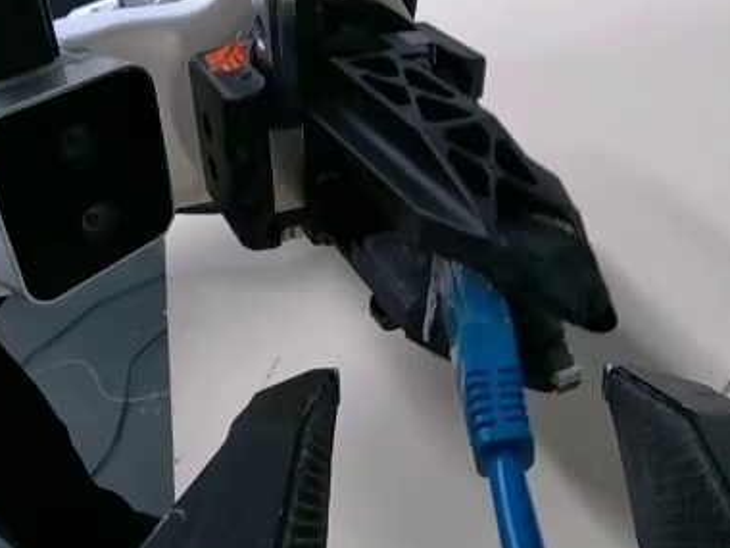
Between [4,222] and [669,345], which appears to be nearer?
[4,222]

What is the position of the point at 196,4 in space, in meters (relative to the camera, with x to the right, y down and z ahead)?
(-0.041, -0.065, 0.190)

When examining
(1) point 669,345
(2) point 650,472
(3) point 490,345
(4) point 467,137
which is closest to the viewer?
(2) point 650,472

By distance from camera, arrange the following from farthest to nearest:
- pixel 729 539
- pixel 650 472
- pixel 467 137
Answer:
pixel 467 137, pixel 650 472, pixel 729 539

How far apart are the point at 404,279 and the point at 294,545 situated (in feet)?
0.286

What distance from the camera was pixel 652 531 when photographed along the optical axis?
8.4cm

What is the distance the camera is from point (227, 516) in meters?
0.066

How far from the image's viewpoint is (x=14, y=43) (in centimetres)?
15.9

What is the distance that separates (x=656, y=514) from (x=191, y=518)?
5.1 cm

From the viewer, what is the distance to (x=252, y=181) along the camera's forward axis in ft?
0.553

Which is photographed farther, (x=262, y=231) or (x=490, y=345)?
(x=262, y=231)

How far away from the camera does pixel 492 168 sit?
12.5cm

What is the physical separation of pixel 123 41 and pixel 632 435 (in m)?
0.151

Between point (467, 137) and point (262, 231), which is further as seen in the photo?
point (262, 231)

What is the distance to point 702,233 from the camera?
22.6cm

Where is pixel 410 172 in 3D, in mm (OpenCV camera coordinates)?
(8, -17, 131)

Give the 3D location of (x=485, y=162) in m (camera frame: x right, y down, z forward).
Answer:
(0.020, -0.018, 0.126)

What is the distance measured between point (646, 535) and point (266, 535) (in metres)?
0.048

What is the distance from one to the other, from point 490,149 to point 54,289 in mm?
100

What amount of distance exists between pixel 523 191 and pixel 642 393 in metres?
0.046

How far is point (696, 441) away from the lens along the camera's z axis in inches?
2.83

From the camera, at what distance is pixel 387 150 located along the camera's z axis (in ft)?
0.450

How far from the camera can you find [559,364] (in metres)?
0.127
